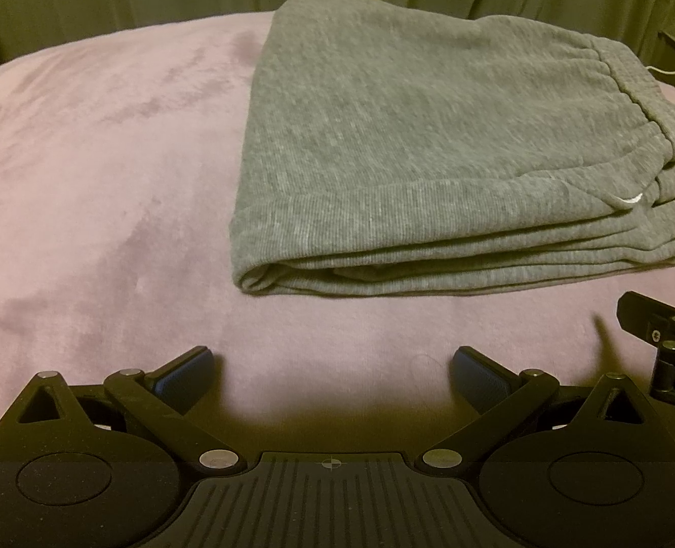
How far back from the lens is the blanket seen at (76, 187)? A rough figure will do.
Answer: 22 centimetres.
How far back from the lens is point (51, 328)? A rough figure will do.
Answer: 16 centimetres.
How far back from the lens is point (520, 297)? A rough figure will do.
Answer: 18 centimetres.
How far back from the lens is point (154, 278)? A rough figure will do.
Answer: 18 centimetres.
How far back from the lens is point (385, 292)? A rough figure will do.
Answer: 18 centimetres.
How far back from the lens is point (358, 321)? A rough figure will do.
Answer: 18 centimetres.
